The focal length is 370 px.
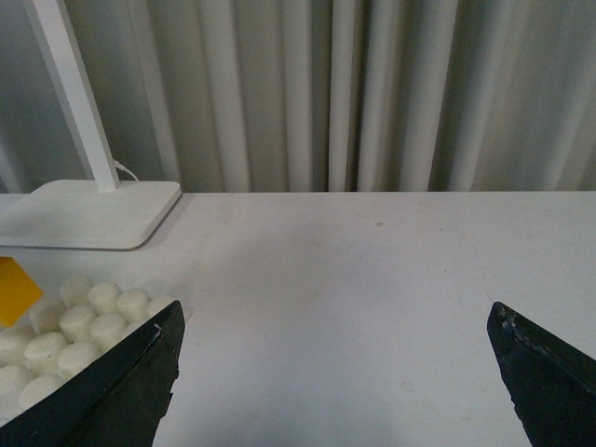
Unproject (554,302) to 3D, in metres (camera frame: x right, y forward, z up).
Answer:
(0.242, 0.347, -0.070)

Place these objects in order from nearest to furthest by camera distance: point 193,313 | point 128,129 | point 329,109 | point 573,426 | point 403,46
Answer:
point 573,426
point 193,313
point 403,46
point 329,109
point 128,129

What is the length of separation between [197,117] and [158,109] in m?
0.056

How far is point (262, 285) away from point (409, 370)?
0.162 meters

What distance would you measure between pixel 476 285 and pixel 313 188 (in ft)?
0.983

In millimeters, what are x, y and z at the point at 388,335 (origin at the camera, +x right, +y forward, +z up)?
(78, 317, -92)

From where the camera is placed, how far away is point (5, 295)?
0.219m

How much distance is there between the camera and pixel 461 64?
19.54 inches

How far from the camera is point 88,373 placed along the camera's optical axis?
70mm

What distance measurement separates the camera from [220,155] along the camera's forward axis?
0.576 m

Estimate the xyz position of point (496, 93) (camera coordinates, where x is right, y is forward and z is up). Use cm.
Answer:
(26.6, 49.3, 18.1)

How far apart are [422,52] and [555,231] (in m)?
0.279

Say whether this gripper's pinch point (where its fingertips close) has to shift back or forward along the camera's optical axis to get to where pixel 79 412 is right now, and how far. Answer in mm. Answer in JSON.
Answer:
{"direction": "back", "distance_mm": 39}

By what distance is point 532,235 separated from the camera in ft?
1.463

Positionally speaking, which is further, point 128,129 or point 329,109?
point 128,129

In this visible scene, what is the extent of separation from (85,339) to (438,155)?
1.677 feet

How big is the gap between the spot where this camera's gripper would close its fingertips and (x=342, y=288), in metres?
0.277

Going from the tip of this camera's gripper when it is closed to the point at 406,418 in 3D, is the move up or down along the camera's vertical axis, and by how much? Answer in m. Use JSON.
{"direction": "down", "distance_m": 0.109}

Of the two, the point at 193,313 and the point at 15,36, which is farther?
the point at 15,36

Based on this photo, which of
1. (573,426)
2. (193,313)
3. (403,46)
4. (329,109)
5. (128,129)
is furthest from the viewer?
(128,129)

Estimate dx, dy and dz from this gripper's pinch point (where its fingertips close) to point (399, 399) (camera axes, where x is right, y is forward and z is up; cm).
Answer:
(6.5, 16.5, -10.1)

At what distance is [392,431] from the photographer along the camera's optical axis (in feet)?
0.804

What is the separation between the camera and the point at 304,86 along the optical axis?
0.499 m

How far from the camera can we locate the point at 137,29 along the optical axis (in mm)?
472

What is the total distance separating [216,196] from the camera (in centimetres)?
56.3

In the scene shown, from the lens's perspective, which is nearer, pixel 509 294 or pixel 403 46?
pixel 509 294

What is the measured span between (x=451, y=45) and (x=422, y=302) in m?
0.332
